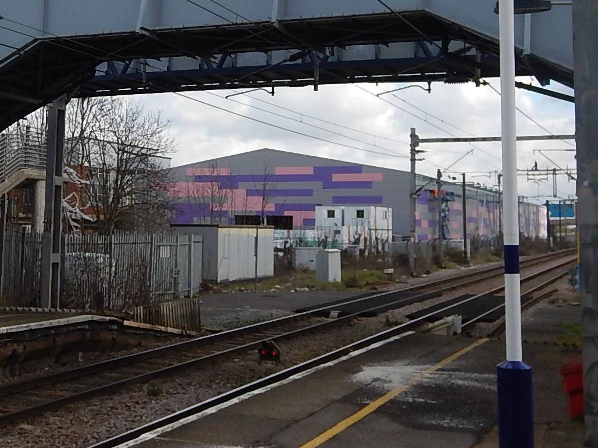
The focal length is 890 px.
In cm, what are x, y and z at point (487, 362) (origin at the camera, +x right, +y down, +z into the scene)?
(333, 243, 1650)

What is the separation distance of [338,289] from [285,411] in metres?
27.3

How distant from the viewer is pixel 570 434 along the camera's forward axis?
10.1m

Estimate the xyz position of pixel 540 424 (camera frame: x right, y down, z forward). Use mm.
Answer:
(2765, 2278, 10821)

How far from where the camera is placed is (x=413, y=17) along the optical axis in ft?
53.5

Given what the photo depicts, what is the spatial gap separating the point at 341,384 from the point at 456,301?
62.2ft

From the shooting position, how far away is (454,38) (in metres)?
17.2

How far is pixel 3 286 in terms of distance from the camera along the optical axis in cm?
2328

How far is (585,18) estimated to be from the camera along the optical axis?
9.69 meters

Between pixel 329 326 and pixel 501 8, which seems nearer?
pixel 501 8

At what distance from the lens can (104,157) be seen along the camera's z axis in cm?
4592

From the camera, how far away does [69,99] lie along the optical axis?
73.5 feet

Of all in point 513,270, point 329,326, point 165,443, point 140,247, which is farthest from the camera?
point 140,247

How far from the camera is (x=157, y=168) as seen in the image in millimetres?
49487

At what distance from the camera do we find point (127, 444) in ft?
31.2

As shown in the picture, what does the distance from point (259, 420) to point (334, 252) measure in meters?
31.9

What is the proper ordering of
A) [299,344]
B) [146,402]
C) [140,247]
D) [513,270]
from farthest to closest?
[140,247] > [299,344] > [146,402] > [513,270]

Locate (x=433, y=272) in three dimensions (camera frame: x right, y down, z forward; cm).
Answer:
(805, 285, 5535)

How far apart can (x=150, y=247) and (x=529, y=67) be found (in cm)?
1549

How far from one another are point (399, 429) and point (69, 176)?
3667cm

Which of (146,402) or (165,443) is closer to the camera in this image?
(165,443)

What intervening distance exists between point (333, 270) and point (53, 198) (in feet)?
72.9

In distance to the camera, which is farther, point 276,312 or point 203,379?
point 276,312
